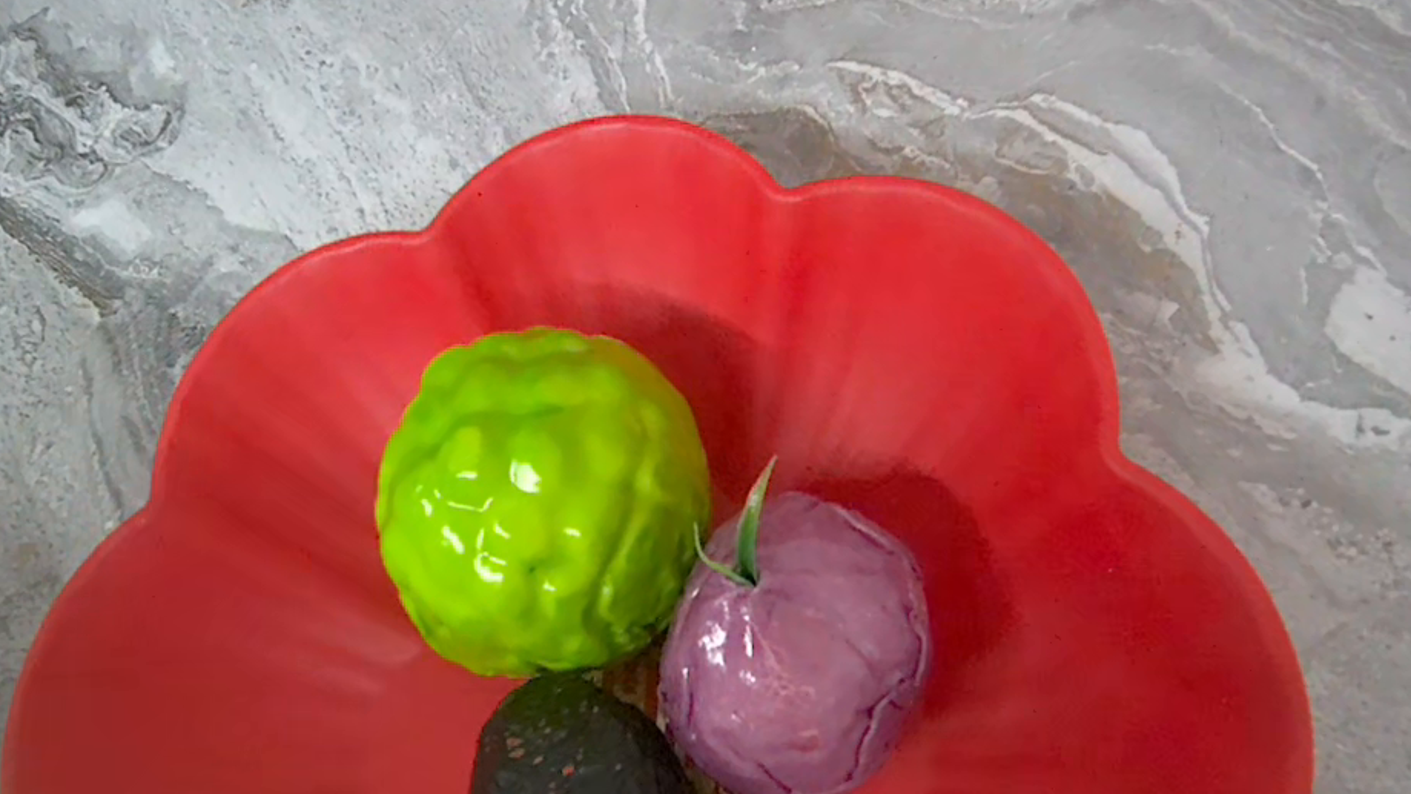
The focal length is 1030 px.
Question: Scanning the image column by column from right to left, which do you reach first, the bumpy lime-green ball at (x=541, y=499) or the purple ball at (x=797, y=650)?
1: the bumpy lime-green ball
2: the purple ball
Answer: 2

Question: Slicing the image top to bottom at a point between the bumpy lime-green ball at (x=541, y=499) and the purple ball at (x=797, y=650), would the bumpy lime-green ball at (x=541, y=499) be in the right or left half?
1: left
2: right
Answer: 1

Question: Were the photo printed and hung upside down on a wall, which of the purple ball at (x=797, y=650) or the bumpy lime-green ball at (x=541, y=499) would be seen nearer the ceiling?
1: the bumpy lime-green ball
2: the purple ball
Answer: 2

